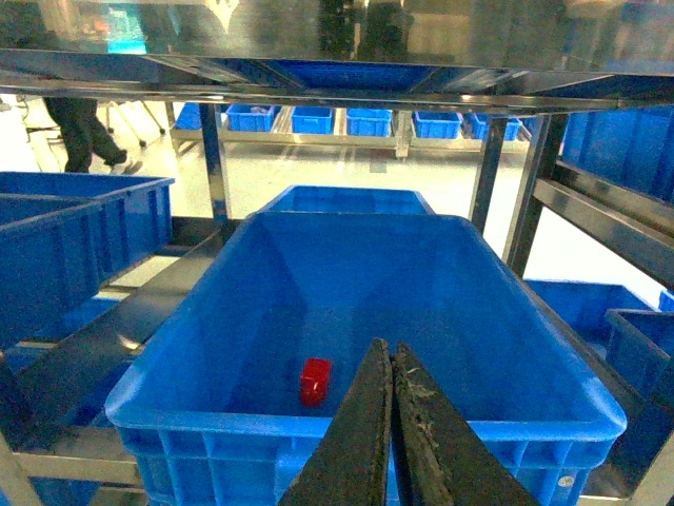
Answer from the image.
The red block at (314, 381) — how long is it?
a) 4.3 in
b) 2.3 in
b
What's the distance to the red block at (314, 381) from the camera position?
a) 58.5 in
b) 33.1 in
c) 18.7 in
c
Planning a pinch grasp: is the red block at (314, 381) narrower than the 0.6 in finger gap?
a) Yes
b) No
b
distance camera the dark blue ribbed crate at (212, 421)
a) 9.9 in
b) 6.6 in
a
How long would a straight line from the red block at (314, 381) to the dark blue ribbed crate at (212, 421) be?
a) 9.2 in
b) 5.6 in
a
